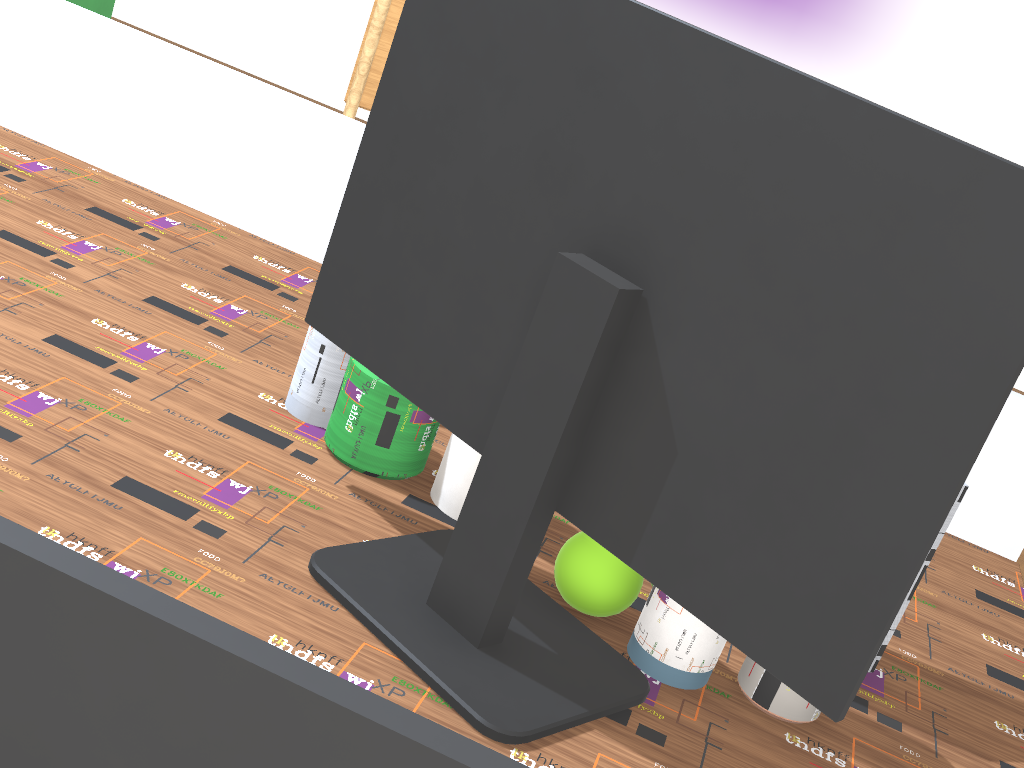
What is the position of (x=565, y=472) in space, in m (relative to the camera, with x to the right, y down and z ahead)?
(0.035, 0.058, 0.917)

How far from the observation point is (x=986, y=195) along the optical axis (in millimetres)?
730

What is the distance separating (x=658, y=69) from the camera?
0.87m

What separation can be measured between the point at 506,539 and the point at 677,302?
198 mm

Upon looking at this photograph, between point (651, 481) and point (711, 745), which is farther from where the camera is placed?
point (711, 745)

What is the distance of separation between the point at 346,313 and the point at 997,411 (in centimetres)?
51.0

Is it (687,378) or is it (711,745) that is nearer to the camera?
(687,378)

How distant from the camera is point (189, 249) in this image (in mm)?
1520

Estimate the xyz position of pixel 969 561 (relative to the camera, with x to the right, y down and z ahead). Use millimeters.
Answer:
(481, 187, 1467)

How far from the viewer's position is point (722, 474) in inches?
33.22

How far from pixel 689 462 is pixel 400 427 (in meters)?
0.34

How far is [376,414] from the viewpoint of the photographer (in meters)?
1.14

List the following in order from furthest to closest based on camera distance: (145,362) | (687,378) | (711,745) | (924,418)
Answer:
(145,362) > (711,745) > (687,378) > (924,418)

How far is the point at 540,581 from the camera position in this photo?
109.2cm

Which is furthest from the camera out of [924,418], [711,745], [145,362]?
[145,362]

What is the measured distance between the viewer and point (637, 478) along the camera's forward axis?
34.89 inches

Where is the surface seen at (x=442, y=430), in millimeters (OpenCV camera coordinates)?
(-65, 43, 1301)

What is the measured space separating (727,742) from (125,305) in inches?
27.49

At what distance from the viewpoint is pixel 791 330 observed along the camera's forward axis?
80.9 centimetres

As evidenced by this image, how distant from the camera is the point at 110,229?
1.49 meters

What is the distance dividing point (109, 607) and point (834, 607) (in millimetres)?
401

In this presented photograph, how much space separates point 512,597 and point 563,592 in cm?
11.3
